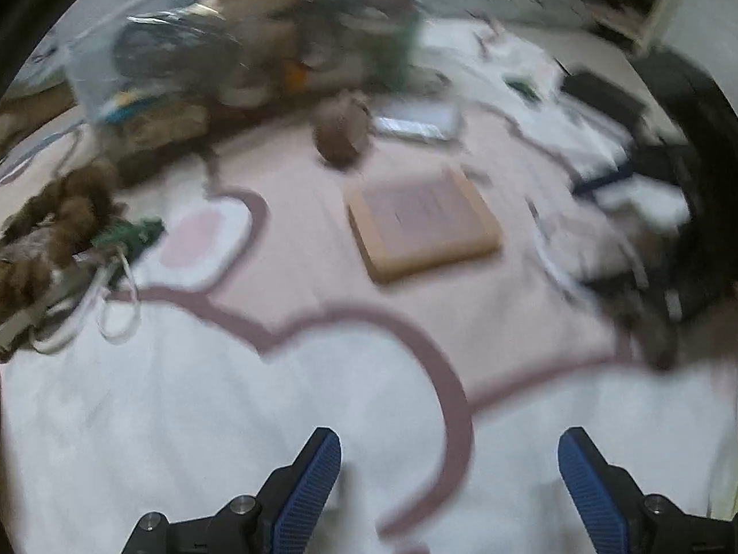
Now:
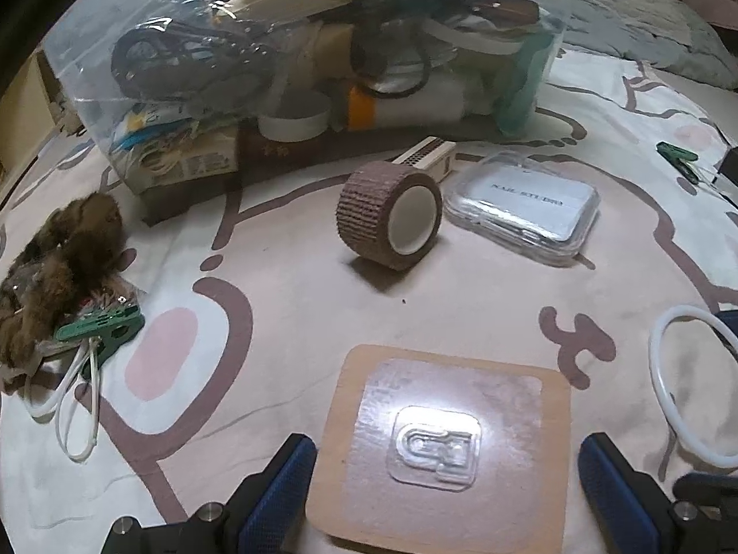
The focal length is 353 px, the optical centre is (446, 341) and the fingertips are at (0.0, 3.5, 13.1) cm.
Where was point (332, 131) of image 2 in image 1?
[273, 98]
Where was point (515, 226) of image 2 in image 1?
[414, 129]
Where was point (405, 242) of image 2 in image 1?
[356, 143]
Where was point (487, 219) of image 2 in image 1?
[397, 128]
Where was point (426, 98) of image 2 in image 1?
[338, 68]
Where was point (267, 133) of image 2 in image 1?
[230, 101]
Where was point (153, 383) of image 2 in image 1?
[192, 257]
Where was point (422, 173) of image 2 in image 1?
[360, 101]
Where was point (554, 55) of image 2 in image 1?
[423, 29]
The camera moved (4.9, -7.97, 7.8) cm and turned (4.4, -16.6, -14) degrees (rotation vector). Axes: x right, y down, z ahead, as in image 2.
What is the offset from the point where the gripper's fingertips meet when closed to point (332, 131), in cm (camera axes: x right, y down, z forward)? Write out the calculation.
Same point in image 1: (273, 98)
Lens distortion: too large to triangulate
Estimated depth ≈ 18.9 cm
Right of the camera ≈ -7.4 cm
Down from the camera ≈ -13.5 cm
From the fingertips = (right, down, depth) − fingertips = (-7.4, -13.5, 18.9) − (0.0, 3.5, 13.1) = (-7.4, -17.0, 5.8) cm
Would the fingertips close on that exact spot? no
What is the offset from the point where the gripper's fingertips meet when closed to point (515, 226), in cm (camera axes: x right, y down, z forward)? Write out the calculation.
Same point in image 1: (414, 129)
Lens distortion: too large to triangulate
Estimated depth ≈ 15.6 cm
Right of the camera ≈ 3.2 cm
Down from the camera ≈ -5.3 cm
From the fingertips = (right, down, depth) − fingertips = (3.2, -5.3, 15.6) − (0.0, 3.5, 13.1) = (3.2, -8.8, 2.5) cm
Would the fingertips close on that exact spot? no
